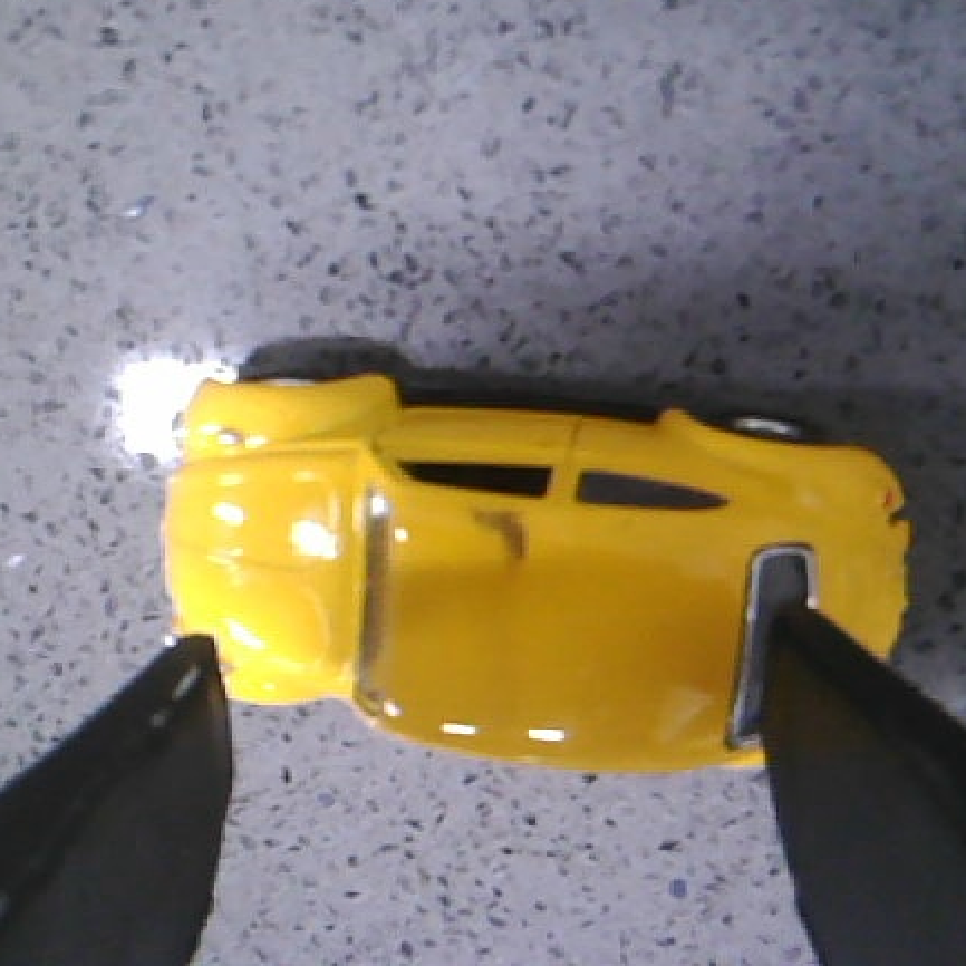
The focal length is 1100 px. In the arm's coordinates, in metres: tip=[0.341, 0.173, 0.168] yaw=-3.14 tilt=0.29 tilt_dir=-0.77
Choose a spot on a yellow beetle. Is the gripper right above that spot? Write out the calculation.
Yellow beetle: at (525, 585)
Going straight down, the gripper lands at: (544, 642)
Gap right in the image: about -0.002 m
Gap up in the image: about 0.007 m
Image right, in the arm's axes = (cos(yaw), sin(yaw)) = (cos(-3.14), sin(-3.14)) = (-1.000, -0.002)
Image up, in the arm's axes = (-sin(yaw), cos(yaw)) = (0.002, -1.000)
Move = gap right * image right + gap up * image up = -0.002 * (-1.000, -0.002) + 0.007 * (0.002, -1.000) = (0.002, -0.007) m
New position = tip + move = (0.341, 0.173) + (0.002, -0.007) = (0.343, 0.166) m
Length of the move = sqrt(0.002^2 + (-0.007)^2) = 0.007 m
Lined up (within 0.02 m)? 0.007 < 0.02, so yes
